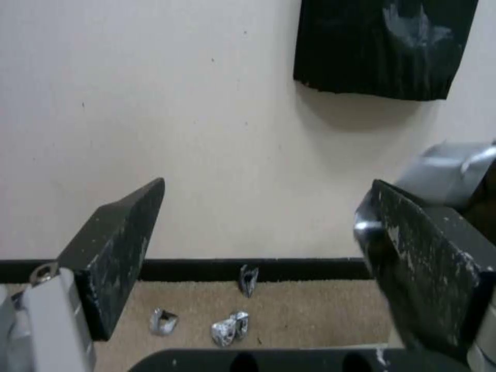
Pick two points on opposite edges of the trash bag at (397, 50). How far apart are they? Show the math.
Physical size ≈ 30.5 cm
Opposite edges: (296, 50), (463, 50)
Size in the image = 463 - 296 = 167 px
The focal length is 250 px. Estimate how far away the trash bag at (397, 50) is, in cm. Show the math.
Distance from the camera = focal length · physical size / size in the image = 250 · 30.5 / 167 = 45.7 cm
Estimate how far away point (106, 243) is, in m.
0.078
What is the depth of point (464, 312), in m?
0.073
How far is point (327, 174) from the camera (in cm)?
59.3
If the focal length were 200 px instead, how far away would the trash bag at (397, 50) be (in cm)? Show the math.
Distance from the camera = focal length · physical size / size in the image = 200 · 30.5 / 167 = 36.5 cm
